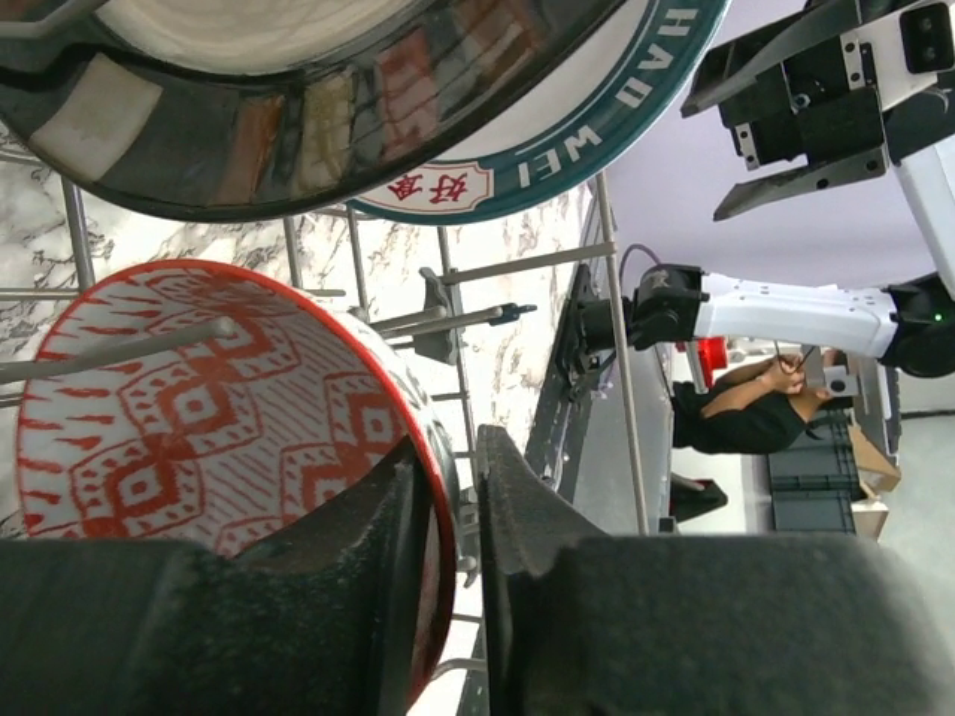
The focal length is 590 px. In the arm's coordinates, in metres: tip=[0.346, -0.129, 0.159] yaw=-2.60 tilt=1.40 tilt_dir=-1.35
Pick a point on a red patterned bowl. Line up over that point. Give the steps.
Red patterned bowl: pixel (214, 440)
Spot straight below the gripper: (337, 453)
Error right in the image ≈ -0.017 m
Error up in the image ≈ 0.004 m
Image right, in the arm's axes = (cos(yaw), sin(yaw)) = (cos(-2.60), sin(-2.60)) = (-0.857, -0.516)
Image up, in the arm's axes = (-sin(yaw), cos(yaw)) = (0.516, -0.857)
Move = error right × image right + error up × image up = -0.017 × (-0.857, -0.516) + 0.004 × (0.516, -0.857) = (0.017, 0.005) m
Goal = tip + move = (0.346, -0.129) + (0.017, 0.005) = (0.363, -0.124) m
Length of the move = √(0.017² + 0.005²) = 0.018 m
Lined up already (within 0.02 m)? 0.018 < 0.02, so yes
